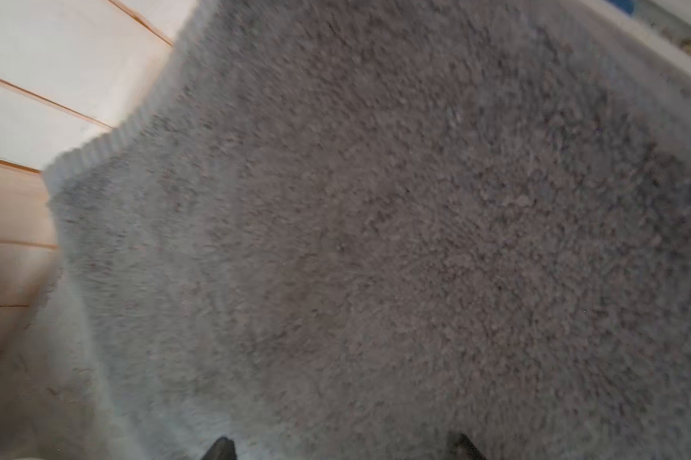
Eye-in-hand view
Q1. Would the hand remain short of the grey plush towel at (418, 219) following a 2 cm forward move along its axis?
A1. yes

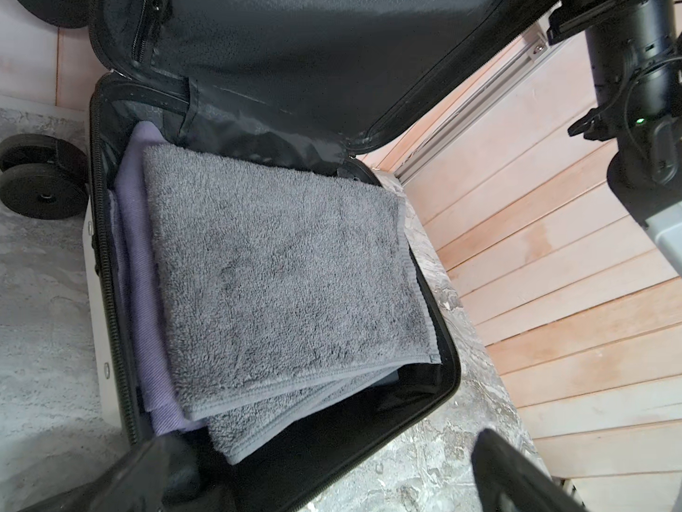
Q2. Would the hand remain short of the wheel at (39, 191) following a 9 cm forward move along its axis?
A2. yes

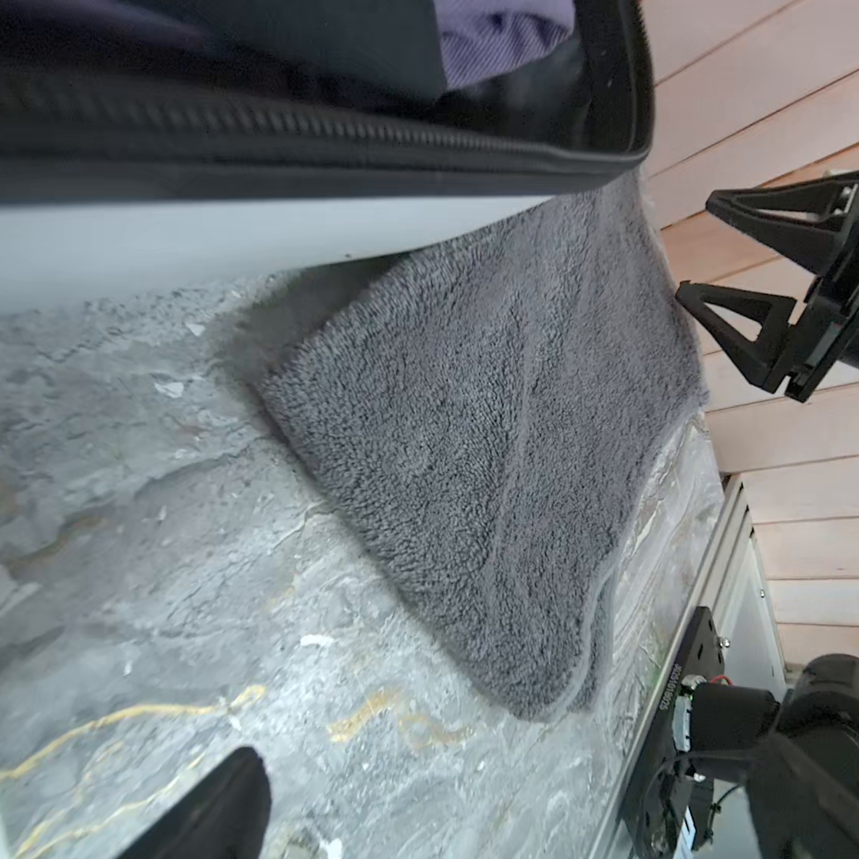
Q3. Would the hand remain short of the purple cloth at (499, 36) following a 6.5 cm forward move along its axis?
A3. yes

